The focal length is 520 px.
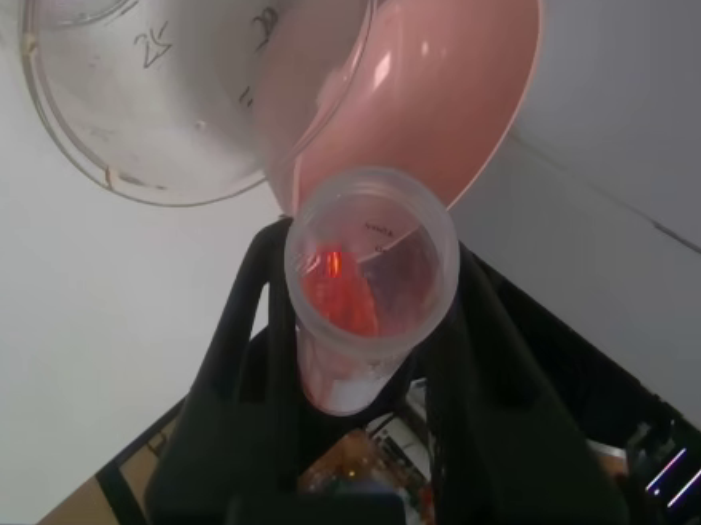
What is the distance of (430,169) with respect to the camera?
30.1 centimetres

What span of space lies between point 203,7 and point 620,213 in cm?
34.5

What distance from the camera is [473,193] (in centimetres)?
61.0

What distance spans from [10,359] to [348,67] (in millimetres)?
218

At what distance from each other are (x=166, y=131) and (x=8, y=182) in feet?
0.23

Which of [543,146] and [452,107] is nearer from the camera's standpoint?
[452,107]

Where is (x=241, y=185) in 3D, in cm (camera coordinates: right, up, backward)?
(-6.0, 4.2, -28.4)

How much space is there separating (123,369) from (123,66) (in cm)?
19.1

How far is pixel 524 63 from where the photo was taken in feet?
0.86

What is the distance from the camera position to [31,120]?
18.6 centimetres

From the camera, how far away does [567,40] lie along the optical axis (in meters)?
0.33

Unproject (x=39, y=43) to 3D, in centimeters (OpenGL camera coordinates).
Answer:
(-10.8, 7.6, -17.1)

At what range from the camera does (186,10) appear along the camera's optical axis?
201mm

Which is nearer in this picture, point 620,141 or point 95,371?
point 95,371

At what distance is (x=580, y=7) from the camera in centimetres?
30.5

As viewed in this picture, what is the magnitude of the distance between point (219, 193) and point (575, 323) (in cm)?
52.5

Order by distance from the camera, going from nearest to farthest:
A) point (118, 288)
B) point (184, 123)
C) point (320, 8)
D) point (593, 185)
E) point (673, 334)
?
point (320, 8) → point (184, 123) → point (118, 288) → point (593, 185) → point (673, 334)

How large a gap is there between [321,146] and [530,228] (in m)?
0.34

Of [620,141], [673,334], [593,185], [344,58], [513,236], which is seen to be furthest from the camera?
[513,236]

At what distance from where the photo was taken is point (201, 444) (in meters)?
0.07

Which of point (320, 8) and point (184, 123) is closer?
point (320, 8)

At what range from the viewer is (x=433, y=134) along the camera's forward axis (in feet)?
0.98

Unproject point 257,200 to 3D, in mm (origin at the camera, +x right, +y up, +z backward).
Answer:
(-54, 36, -300)
